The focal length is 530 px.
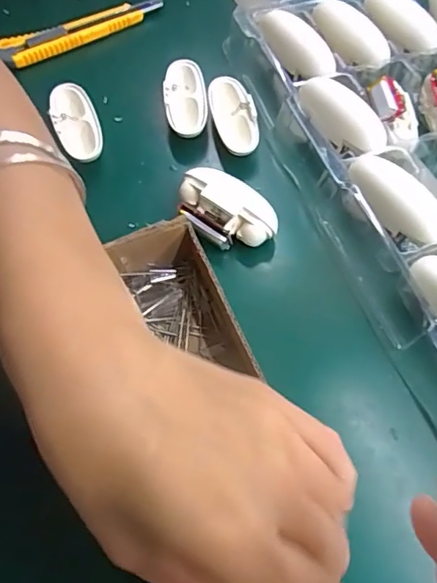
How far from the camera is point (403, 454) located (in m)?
0.383

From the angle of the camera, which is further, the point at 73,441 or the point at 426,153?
the point at 426,153

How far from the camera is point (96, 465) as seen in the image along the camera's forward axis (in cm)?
17.0

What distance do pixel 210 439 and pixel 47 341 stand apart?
63mm

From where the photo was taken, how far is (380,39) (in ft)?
1.162

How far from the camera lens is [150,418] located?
17.2cm

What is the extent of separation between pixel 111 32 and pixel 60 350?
0.321 meters

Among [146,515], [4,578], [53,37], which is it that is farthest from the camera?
[53,37]

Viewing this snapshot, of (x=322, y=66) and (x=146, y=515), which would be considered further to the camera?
(x=322, y=66)

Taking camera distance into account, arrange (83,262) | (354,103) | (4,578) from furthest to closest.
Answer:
(354,103), (4,578), (83,262)

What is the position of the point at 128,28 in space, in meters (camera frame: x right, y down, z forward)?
(-0.071, -0.208, 0.414)

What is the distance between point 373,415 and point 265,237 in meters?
0.180

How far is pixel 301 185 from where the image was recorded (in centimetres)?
33.7

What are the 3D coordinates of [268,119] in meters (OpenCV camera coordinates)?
(0.035, -0.118, 0.355)

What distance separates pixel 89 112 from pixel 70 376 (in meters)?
0.232

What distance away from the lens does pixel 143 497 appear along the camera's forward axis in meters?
0.166

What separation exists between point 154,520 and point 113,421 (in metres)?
0.032

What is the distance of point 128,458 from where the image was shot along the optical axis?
0.168 metres

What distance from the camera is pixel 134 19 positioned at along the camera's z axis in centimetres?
41.0

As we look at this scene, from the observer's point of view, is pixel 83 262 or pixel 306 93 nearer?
pixel 83 262

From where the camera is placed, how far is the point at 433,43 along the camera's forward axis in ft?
1.181

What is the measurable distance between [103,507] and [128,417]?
0.031m

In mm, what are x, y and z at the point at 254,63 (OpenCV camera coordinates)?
(27, -170, 385)
